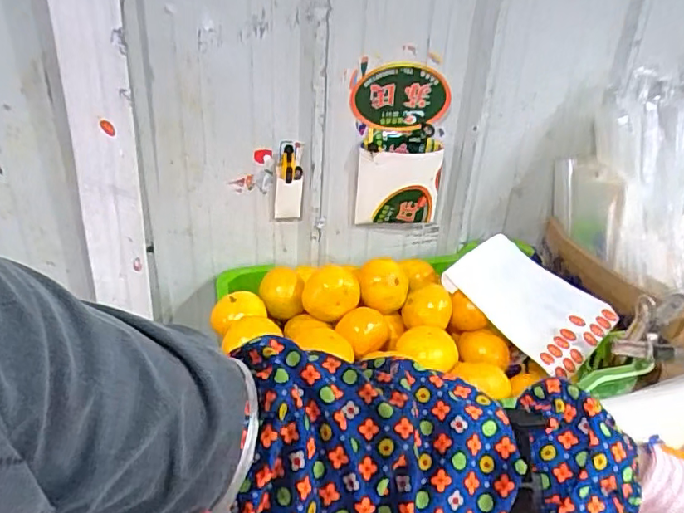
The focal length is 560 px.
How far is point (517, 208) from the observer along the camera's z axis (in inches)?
33.34

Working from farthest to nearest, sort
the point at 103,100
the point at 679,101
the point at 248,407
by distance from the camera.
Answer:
the point at 679,101 → the point at 103,100 → the point at 248,407

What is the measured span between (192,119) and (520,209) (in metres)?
0.496

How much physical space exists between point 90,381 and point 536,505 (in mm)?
268

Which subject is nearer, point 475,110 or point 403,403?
point 403,403

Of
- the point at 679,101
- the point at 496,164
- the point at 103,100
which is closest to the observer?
the point at 103,100

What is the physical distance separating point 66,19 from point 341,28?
1.012 ft

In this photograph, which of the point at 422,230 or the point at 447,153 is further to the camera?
the point at 422,230

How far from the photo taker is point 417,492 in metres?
0.309

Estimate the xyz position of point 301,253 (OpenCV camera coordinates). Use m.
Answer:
(-0.059, -0.004, 0.815)

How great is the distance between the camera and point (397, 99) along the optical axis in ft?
2.256

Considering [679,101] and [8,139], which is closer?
[8,139]

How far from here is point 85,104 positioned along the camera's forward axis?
586 mm

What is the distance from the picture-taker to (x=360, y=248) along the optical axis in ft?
2.733

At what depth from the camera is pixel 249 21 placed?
1.811 feet

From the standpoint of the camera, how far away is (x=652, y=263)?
715mm

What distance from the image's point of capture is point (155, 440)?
0.245 m

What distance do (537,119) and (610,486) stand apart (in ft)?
1.820

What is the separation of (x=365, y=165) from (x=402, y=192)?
68 millimetres

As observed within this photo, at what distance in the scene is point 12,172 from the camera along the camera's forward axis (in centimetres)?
61.5

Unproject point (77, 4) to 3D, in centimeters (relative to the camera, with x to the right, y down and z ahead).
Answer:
(-24.5, -23.4, 51.8)

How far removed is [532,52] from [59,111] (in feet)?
1.835

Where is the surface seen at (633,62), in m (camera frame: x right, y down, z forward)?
(0.370, -0.246, 0.711)
